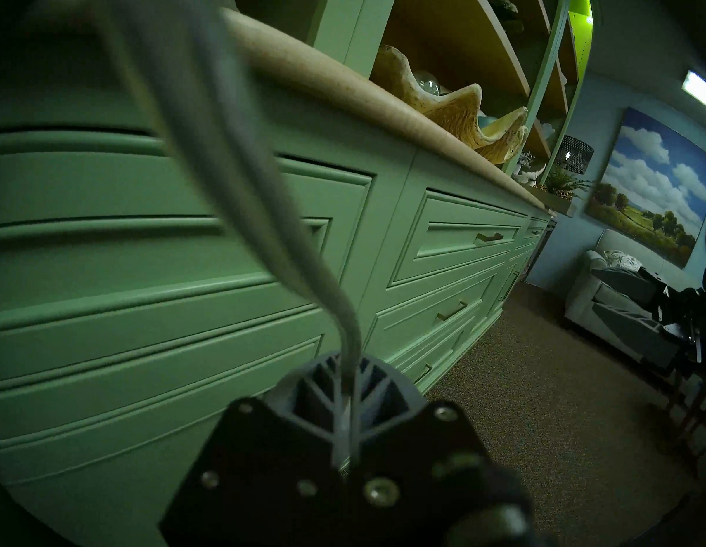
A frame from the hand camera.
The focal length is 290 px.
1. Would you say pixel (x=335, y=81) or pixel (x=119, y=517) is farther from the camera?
Pixel (x=119, y=517).
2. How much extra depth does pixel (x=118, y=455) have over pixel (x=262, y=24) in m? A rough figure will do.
0.08 m.
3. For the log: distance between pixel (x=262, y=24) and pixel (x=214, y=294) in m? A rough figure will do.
0.16 m.
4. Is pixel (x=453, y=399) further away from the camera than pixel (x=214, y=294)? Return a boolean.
True
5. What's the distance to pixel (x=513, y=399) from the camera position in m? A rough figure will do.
1.17 m.
